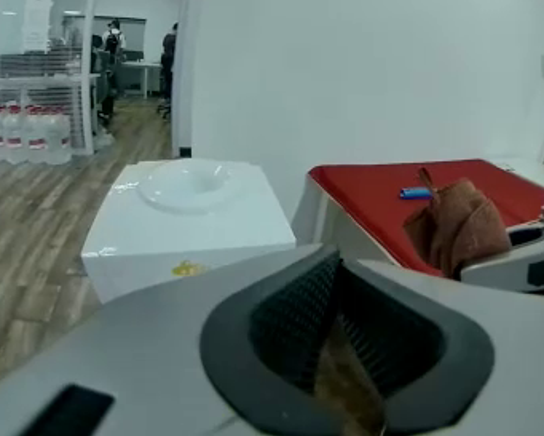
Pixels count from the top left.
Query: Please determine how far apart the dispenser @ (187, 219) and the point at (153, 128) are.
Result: 343.6 centimetres
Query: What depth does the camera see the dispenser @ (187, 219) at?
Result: 37.4 centimetres
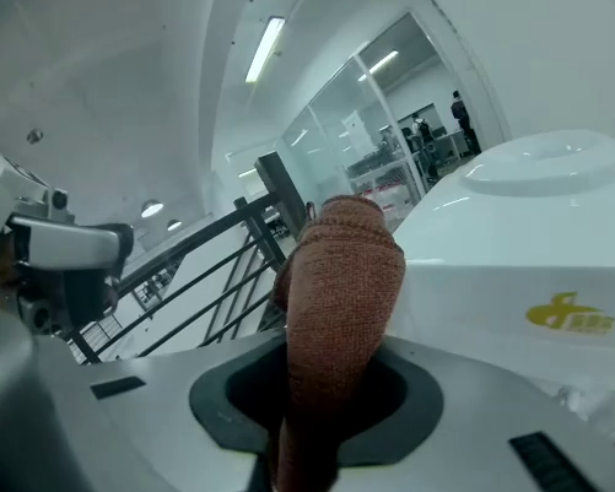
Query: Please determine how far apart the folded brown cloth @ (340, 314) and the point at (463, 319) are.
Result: 12.8 centimetres
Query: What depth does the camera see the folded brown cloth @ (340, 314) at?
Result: 7.3 centimetres
